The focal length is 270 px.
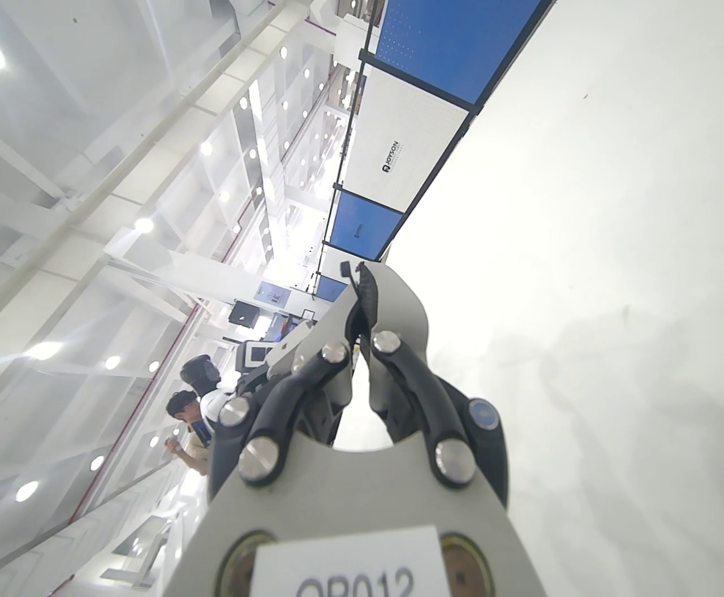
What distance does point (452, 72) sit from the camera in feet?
6.25

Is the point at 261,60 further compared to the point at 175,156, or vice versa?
the point at 261,60

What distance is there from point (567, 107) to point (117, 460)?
10164 millimetres

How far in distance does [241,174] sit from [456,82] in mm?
7647

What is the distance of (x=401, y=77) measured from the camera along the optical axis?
6.552ft

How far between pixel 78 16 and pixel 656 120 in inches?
308.73

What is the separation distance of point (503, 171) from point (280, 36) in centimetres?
993.5

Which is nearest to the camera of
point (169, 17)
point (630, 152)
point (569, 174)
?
point (630, 152)

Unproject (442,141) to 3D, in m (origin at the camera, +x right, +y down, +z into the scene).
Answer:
(0.708, -1.326, 2.341)

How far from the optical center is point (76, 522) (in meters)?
5.62

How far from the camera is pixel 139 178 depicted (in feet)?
17.69

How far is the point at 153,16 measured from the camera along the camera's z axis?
5.16 meters

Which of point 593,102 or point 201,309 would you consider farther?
point 201,309

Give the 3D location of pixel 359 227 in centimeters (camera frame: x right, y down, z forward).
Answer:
(-7.9, -80.2, 355.1)

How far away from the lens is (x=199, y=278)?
553.0 centimetres

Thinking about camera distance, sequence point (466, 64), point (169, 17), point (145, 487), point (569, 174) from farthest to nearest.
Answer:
point (145, 487) > point (169, 17) > point (466, 64) > point (569, 174)

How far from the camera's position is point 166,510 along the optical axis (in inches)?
253.85

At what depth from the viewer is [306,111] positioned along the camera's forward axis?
28.608ft

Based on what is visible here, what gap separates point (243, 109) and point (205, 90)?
39.30 inches

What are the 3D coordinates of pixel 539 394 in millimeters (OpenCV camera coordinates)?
(99, 62, 145)

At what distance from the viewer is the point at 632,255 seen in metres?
0.12

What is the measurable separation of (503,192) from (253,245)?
29.257 ft
